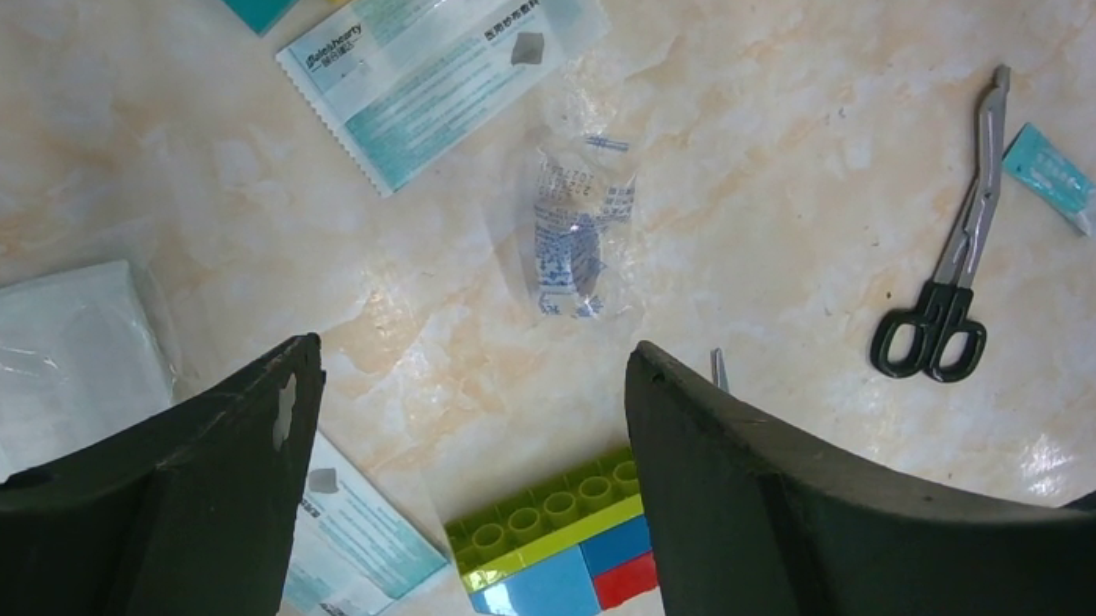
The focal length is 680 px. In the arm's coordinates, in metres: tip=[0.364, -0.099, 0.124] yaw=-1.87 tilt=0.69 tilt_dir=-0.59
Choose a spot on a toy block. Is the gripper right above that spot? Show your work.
Toy block: at (546, 593)
Spot straight below the gripper: (402, 263)
Gap right in the image ≈ 0.052 m
Gap up in the image ≈ -0.131 m
Image right, in the arm's axes = (cos(yaw), sin(yaw)) = (cos(-1.87), sin(-1.87)) = (-0.295, -0.956)
Image up, in the arm's axes = (-sin(yaw), cos(yaw)) = (0.956, -0.295)
Move = gap right * image right + gap up * image up = 0.052 * (-0.295, -0.956) + (-0.131) * (0.956, -0.295) = (-0.141, -0.011) m
Goal = tip + move = (0.364, -0.099) + (-0.141, -0.011) = (0.223, -0.110) m
Distance to move = sqrt((-0.141)^2 + (-0.011)^2) = 0.141 m
Lined up (within 0.02 m)? 0.141 >= 0.02, so no
